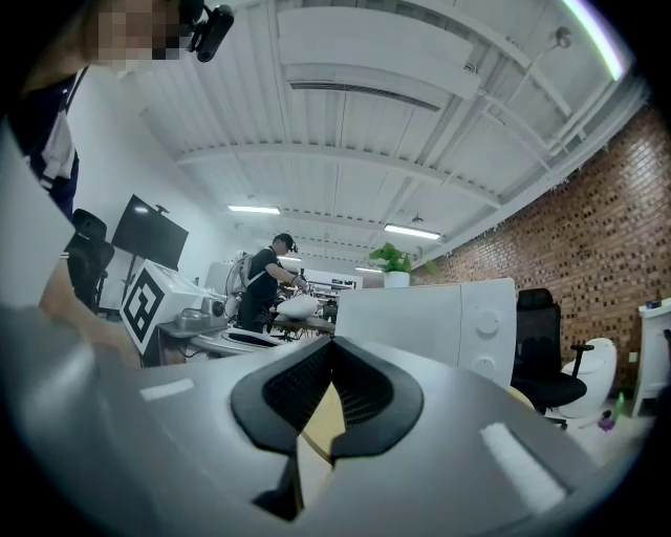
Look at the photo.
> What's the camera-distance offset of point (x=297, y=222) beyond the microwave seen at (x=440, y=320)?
3.71 m
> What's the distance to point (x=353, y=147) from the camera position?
1.86 m
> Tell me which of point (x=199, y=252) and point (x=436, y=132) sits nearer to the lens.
Point (x=436, y=132)
